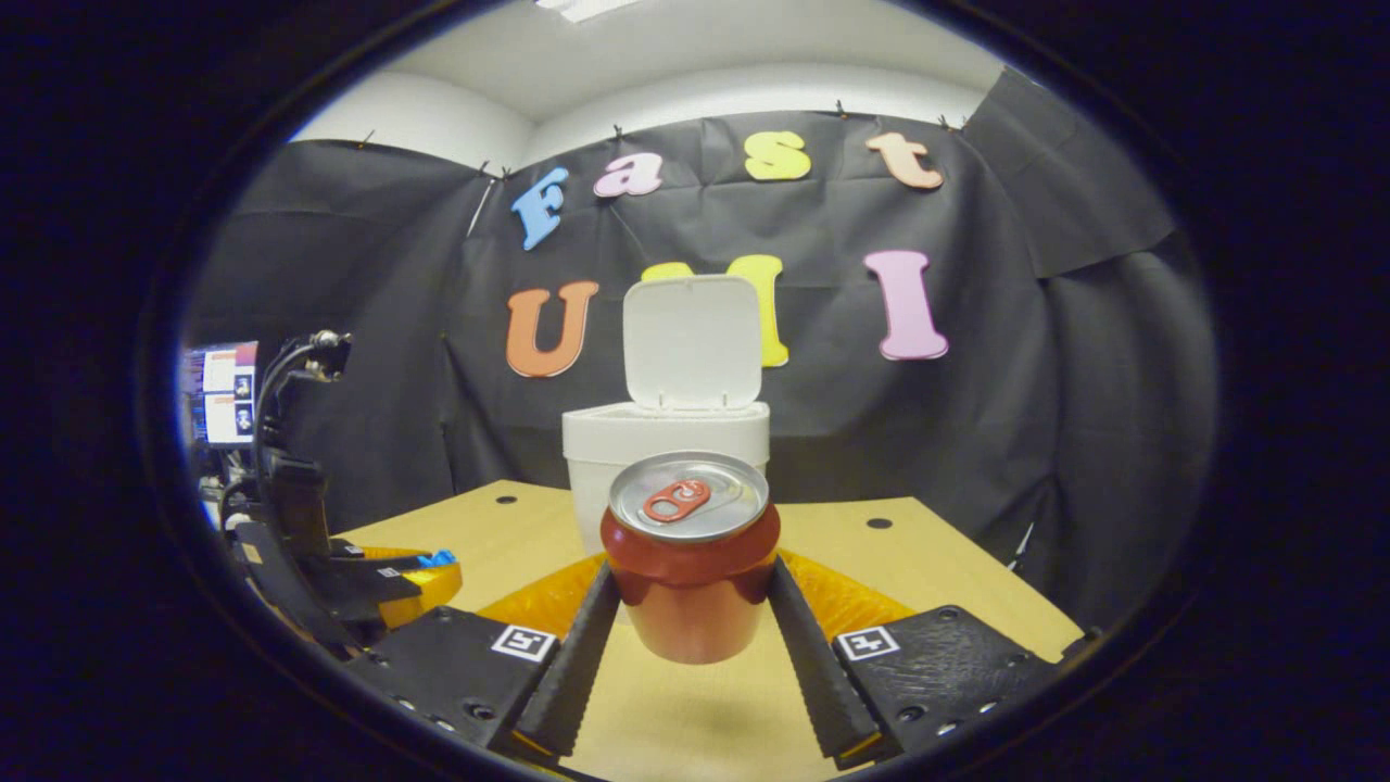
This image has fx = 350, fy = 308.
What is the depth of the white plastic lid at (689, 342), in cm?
49.6
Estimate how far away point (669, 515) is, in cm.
10.1
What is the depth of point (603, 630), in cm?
9.0
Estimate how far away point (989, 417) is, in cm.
62.6
